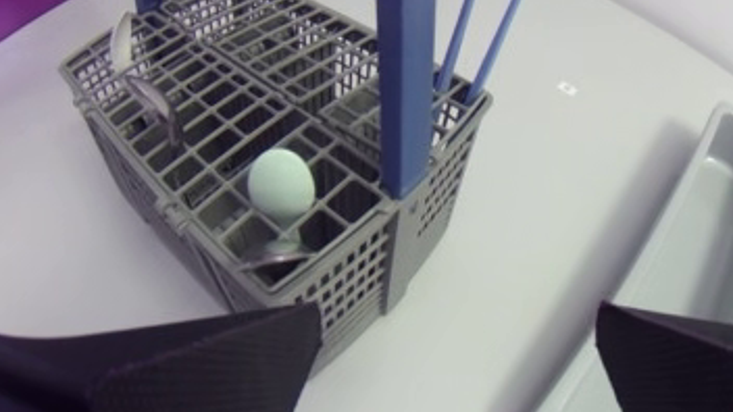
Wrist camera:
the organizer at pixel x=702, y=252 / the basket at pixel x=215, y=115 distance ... 0.359 meters
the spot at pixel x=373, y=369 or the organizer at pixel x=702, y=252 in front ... the spot at pixel x=373, y=369
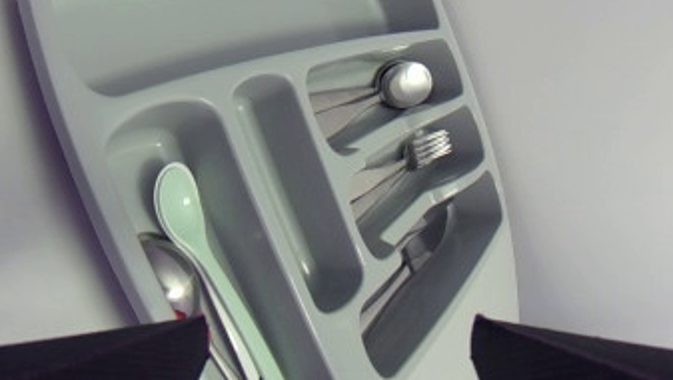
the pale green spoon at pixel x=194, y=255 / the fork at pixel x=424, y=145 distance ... 0.257 meters
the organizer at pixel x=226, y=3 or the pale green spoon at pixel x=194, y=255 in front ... the pale green spoon
